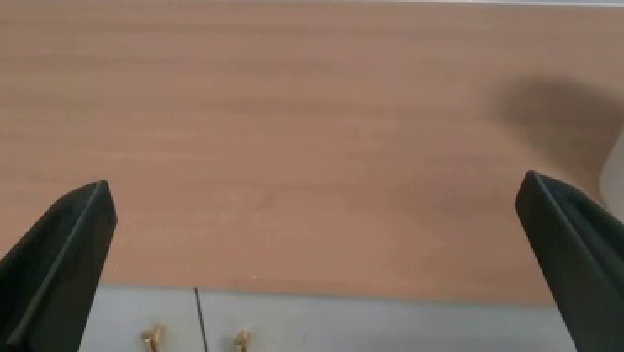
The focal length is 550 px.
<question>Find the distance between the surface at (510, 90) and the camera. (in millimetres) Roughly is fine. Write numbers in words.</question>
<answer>Six hundred sixty-five millimetres.</answer>
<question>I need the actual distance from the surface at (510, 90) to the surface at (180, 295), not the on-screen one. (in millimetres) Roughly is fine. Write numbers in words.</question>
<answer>Four hundred fifty-six millimetres.</answer>
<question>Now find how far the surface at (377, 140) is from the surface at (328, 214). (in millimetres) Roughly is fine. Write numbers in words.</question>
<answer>One hundred twenty-seven millimetres.</answer>
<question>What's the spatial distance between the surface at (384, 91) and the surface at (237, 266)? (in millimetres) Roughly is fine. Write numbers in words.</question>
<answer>Three hundred eighteen millimetres.</answer>
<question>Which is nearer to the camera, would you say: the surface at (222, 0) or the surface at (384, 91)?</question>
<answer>The surface at (384, 91).</answer>
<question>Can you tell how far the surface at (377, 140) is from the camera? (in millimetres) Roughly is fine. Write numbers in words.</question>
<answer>Five hundred sixty-five millimetres.</answer>
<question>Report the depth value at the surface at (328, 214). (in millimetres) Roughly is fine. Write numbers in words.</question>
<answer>Four hundred seventy millimetres.</answer>
